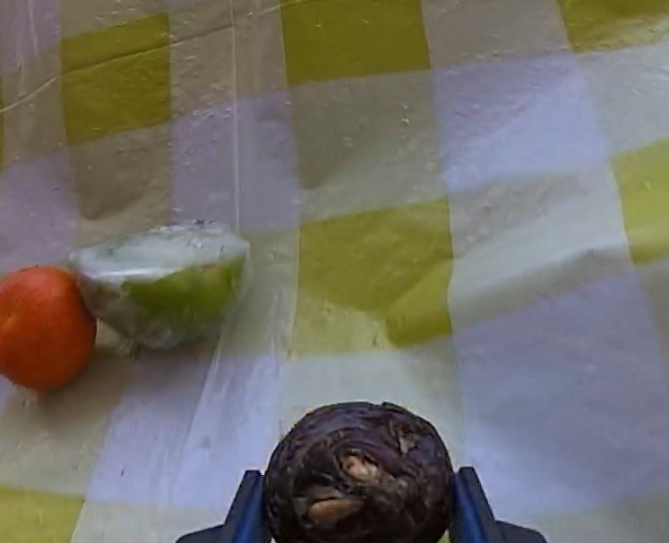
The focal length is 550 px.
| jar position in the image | not in this picture |
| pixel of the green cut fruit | (167,286) |
